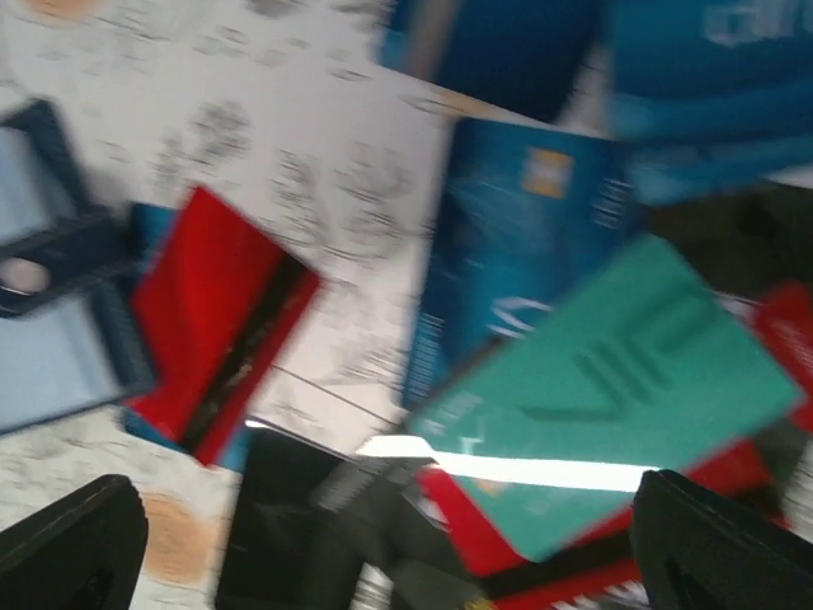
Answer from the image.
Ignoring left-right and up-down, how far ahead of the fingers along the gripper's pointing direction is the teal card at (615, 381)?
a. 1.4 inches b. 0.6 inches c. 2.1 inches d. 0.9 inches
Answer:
c
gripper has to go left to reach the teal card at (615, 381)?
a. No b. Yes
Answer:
a
